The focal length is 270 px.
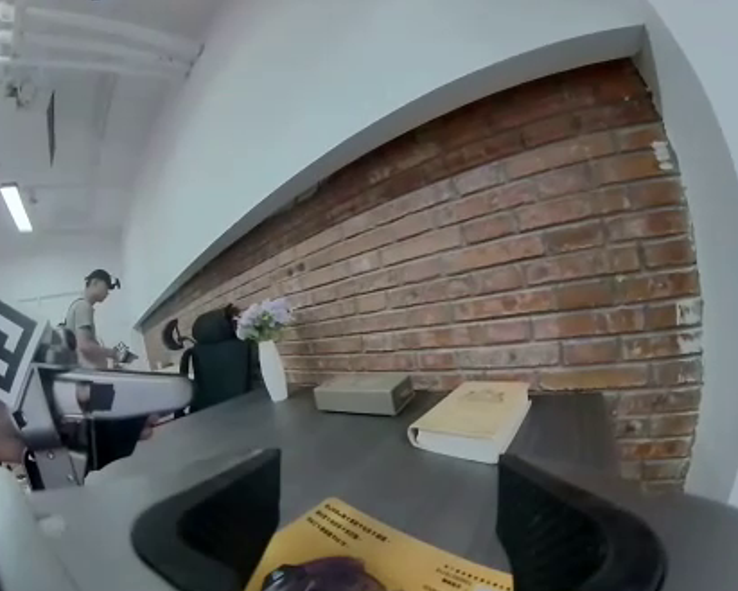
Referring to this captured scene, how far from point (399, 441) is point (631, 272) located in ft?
1.85

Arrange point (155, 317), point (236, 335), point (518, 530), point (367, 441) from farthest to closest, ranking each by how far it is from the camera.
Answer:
point (155, 317) > point (236, 335) > point (367, 441) > point (518, 530)

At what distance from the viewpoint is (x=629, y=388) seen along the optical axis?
39.9 centimetres

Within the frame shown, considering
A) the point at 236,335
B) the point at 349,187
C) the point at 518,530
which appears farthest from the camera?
the point at 236,335

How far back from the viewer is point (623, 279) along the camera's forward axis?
1.341 feet

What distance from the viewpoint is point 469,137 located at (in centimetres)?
57.8

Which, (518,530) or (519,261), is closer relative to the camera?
(518,530)

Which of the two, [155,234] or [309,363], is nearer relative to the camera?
[309,363]

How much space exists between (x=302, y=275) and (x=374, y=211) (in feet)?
1.23

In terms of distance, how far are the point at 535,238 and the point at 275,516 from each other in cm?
61.7

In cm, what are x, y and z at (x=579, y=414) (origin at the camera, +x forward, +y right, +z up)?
(38.6, 38.3, -20.8)

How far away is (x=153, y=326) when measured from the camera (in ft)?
9.85

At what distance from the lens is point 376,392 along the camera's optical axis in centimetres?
59.9

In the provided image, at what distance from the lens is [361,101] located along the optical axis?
0.59m

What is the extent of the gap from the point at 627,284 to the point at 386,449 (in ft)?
1.86

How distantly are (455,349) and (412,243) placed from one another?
29.3 cm

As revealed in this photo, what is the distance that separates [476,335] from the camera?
1.994 ft

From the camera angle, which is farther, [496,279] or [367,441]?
[496,279]

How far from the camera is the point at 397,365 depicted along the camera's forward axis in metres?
0.75

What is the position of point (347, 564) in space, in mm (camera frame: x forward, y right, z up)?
(206, -27, -281)

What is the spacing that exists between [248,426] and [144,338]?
429.6cm

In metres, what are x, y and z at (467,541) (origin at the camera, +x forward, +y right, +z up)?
(0.207, 0.103, -0.257)

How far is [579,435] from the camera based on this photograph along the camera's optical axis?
0.33 metres
